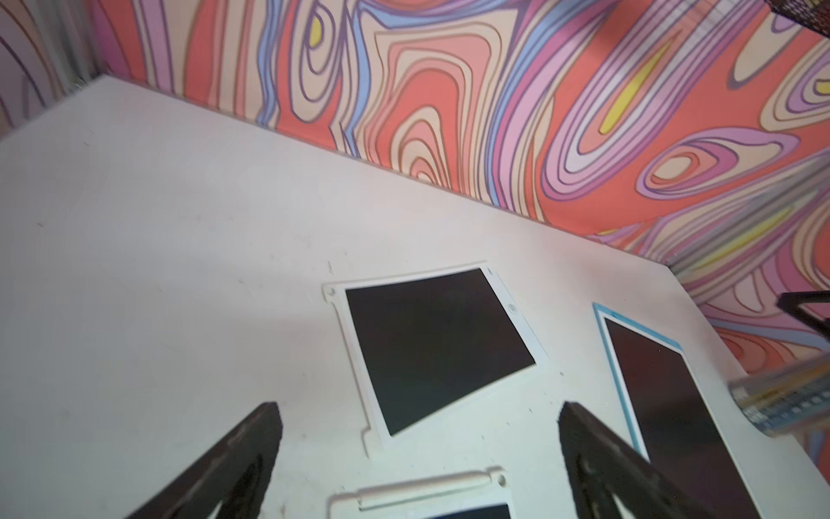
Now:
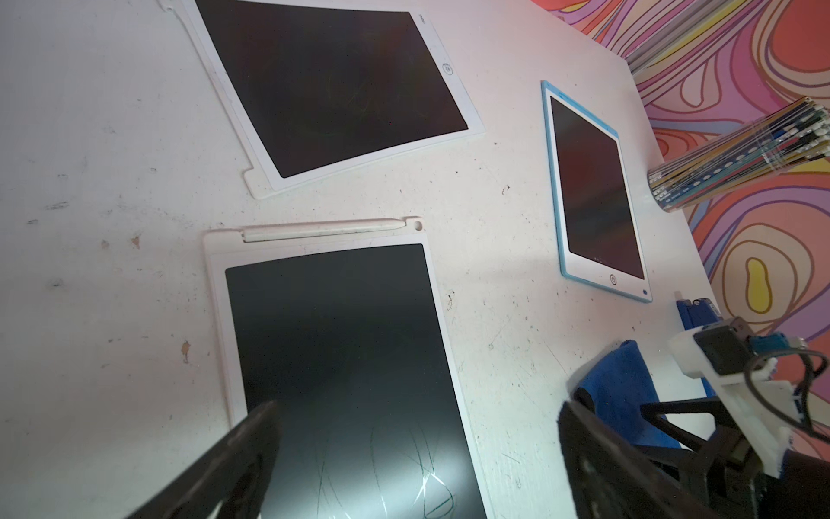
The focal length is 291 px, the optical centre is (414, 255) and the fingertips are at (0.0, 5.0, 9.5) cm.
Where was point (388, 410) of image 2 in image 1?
out of view
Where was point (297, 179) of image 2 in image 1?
[401, 435]
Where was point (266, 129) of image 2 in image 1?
[381, 390]
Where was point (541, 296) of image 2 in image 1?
out of view
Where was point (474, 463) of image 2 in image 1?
out of view
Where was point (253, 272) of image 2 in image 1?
out of view
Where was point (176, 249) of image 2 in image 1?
[309, 515]
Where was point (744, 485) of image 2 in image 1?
out of view
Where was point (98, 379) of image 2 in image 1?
out of view
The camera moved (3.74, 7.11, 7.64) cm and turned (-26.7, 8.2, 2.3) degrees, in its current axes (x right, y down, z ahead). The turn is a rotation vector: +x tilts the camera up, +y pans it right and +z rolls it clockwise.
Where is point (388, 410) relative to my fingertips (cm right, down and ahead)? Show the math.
In image 1: out of view, so can't triangulate
Depth by eye ≈ 19.9 cm
Right of the camera ≈ -1.8 cm
Down from the camera ≈ 10.0 cm
Offset = (right, down, depth) - fingertips = (-1.8, 10.0, 19.9) - (0.0, 5.0, 9.5) = (-1.8, 5.0, 10.4) cm
Would closing now pinch that exact spot? no
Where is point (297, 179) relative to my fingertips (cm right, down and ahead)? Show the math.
In image 1: (401, 435)
Lens distortion: small, but non-square pixels can throw off triangulation
Depth by eye ≈ 21.1 cm
Right of the camera ≈ -8.5 cm
Down from the camera ≈ -5.2 cm
Offset = (right, down, depth) - fingertips = (-8.5, -5.2, 21.1) - (0.0, 5.0, 9.5) = (-8.5, -10.2, 11.6) cm
Would closing now pinch that exact spot? no
